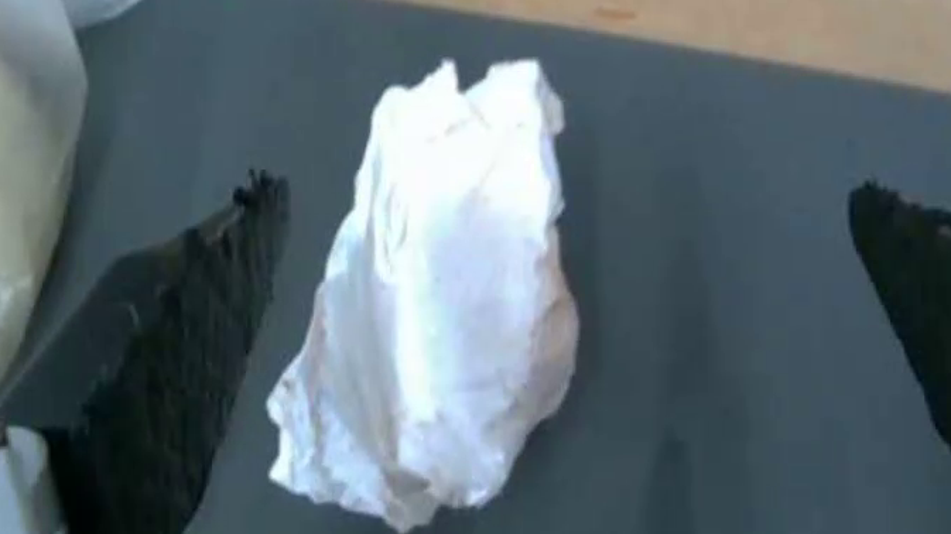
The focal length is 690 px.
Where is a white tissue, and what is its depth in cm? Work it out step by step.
Pixel: (434, 356)
Opposite edges: (332, 247), (577, 337)
Apparent size = sqrt((577 - 332)**2 + (337 - 247)**2) = 261 px
True size ~ 5.2 cm
Depth = focal length * true size / apparent size = 690 * 5.2 / 261 = 13.7 cm
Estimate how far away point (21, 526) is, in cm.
6.3
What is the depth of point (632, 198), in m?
0.188
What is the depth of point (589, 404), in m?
0.161
